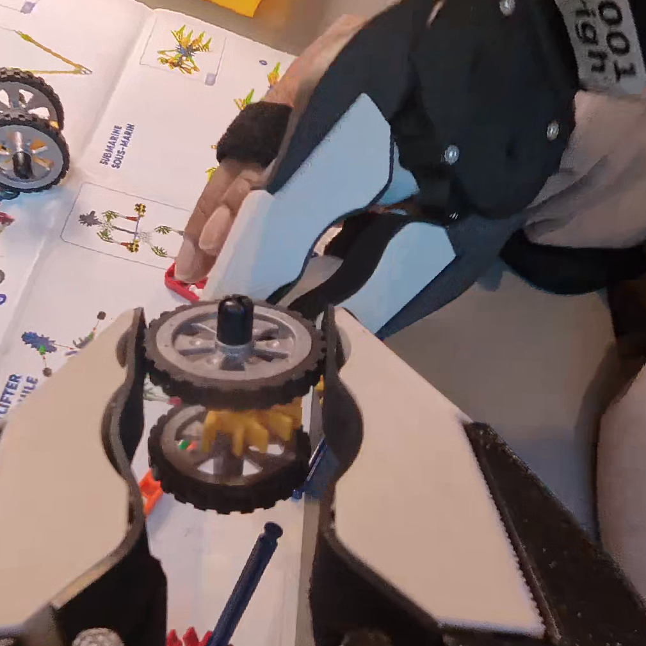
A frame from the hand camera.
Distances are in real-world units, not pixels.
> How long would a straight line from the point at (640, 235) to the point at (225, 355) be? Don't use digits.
three hundred twenty-eight millimetres
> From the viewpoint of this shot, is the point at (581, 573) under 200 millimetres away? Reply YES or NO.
YES
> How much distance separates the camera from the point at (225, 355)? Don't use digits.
one hundred twenty millimetres
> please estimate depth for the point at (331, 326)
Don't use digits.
one hundred twenty-eight millimetres
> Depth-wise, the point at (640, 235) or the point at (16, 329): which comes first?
the point at (16, 329)
